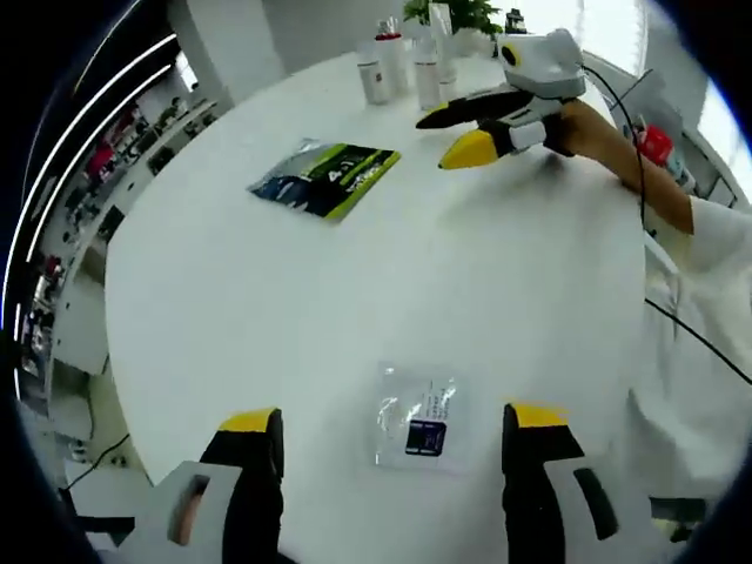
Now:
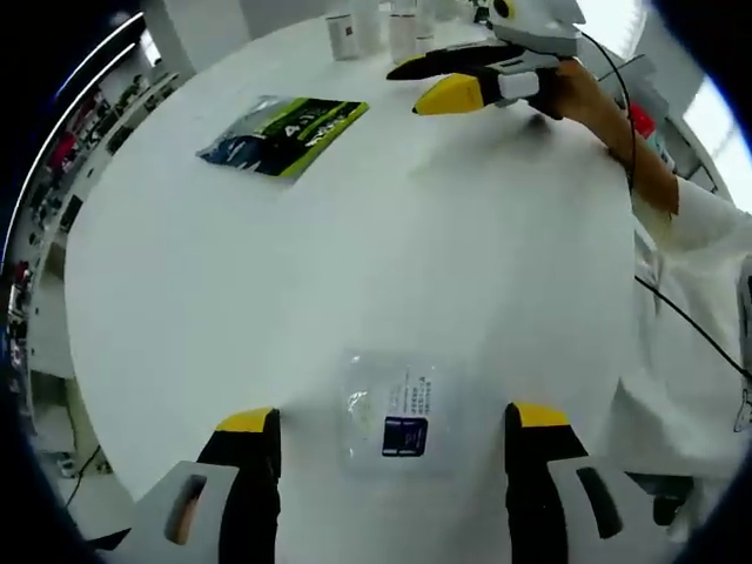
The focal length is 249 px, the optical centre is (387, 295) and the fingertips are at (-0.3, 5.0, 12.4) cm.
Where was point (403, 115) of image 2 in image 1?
[432, 164]
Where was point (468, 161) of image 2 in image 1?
[492, 203]
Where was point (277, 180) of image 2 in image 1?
[324, 220]
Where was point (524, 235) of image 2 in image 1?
[538, 269]
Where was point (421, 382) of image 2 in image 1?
[442, 392]
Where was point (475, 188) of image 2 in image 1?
[496, 230]
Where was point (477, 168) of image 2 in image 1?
[501, 209]
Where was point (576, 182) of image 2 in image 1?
[591, 215]
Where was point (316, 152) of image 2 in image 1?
[357, 197]
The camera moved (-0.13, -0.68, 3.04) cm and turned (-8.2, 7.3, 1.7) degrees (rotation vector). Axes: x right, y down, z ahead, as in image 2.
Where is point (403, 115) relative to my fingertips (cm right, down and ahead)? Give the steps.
In image 1: (432, 164)
Lens distortion: too large to triangulate
Estimated depth ≈ 17.9 cm
Right of the camera ≈ 1.5 cm
Down from the camera ≈ -16.1 cm
From the fingertips = (right, down, depth) - fingertips = (1.5, -16.1, 17.9) - (-0.3, 5.0, 12.4) = (1.8, -21.1, 5.5) cm
Between the fingers? no
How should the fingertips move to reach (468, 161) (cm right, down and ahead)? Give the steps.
In image 1: (492, 203)
Lens distortion: too large to triangulate
Estimated depth ≈ 16.1 cm
Right of the camera ≈ 6.1 cm
Down from the camera ≈ -10.1 cm
From the fingertips = (right, down, depth) - fingertips = (6.1, -10.1, 16.1) - (-0.3, 5.0, 12.4) = (6.4, -15.1, 3.7) cm
Between the fingers? no
